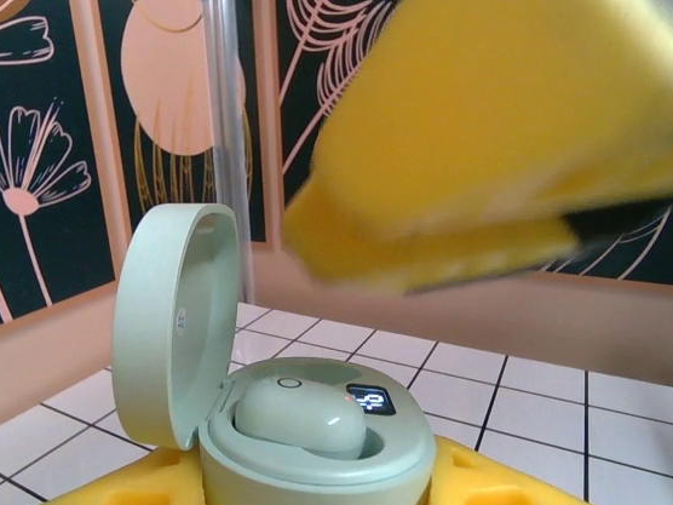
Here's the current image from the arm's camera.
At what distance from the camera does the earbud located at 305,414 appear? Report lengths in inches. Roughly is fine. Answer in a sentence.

The earbud located at 305,414 is at a depth of 3 inches.

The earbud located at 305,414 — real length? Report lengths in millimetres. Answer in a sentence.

The longest visible dimension of the earbud located at 305,414 is 20 millimetres.

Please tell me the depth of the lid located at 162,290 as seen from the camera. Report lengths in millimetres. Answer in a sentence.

The lid located at 162,290 appears at a camera distance of 61 millimetres.

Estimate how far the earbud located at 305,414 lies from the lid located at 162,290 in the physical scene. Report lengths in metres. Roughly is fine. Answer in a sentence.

The distance of the lid located at 162,290 from the earbud located at 305,414 is about 0.03 metres.

